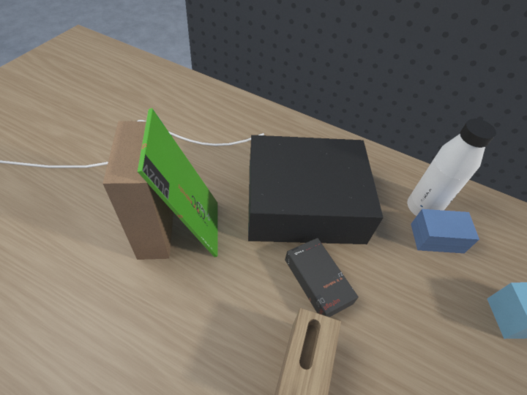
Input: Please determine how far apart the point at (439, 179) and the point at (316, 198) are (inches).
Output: 5.7 in
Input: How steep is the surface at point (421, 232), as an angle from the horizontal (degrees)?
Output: 90 degrees
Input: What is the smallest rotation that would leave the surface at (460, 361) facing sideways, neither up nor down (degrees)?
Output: 90 degrees
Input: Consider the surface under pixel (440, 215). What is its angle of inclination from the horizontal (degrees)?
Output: 0 degrees
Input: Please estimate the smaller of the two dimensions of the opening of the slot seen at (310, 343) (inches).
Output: 0.4 in
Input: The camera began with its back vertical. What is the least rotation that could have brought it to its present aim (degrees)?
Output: 53 degrees
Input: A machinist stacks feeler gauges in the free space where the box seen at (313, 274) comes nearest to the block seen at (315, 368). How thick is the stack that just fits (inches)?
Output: 0.5 in
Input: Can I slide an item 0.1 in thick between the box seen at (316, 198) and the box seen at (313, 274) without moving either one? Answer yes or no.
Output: yes
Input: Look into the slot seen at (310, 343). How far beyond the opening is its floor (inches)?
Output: 0.7 in
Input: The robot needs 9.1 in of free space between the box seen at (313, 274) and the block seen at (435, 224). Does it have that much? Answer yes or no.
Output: no
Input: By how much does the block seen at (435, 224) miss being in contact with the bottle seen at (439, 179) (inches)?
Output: 0.3 in
